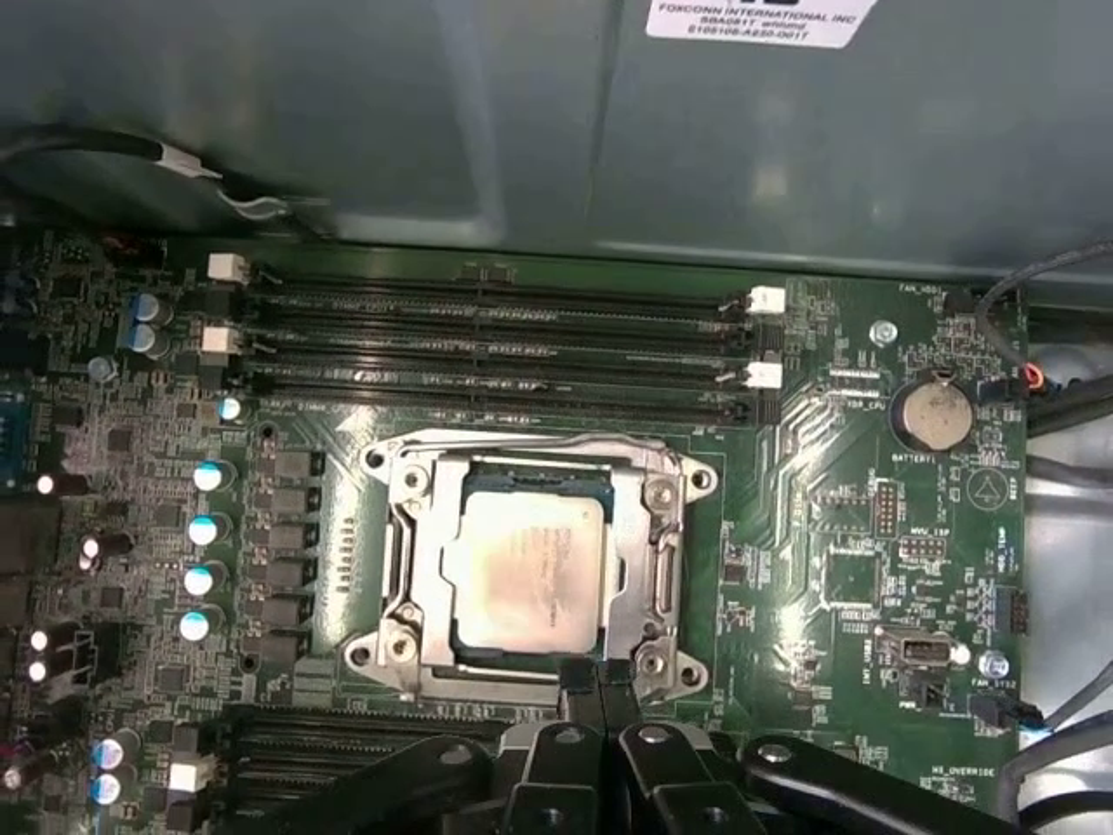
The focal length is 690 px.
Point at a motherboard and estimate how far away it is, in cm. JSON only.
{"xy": [326, 491], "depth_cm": 19.8}
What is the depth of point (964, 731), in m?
0.196
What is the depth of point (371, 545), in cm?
19.7
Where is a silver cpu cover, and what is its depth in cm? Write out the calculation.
Position in the image: (508, 569)
Endpoints: (386, 560), (681, 575)
Size in pixels = sqrt((681 - 386)^2 + (575 - 560)^2) = 295 px
True size ≈ 8.3 cm
Depth = focal length * true size / size in pixels = 690 * 8.3 / 295 = 19.4 cm
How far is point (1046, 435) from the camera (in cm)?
21.9
